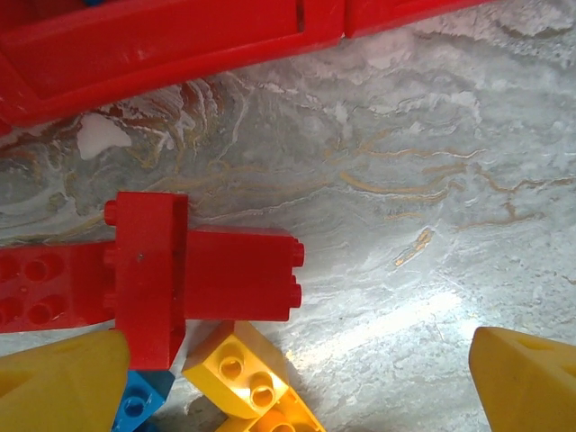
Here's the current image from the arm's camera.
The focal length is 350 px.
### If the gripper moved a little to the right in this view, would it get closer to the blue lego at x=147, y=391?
No.

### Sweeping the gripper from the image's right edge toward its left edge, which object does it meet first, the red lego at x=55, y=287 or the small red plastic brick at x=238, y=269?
The small red plastic brick.

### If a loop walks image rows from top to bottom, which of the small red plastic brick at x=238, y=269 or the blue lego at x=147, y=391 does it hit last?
The blue lego.

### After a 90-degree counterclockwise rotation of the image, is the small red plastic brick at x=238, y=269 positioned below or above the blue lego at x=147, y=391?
Above.

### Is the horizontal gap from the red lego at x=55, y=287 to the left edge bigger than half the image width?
No.

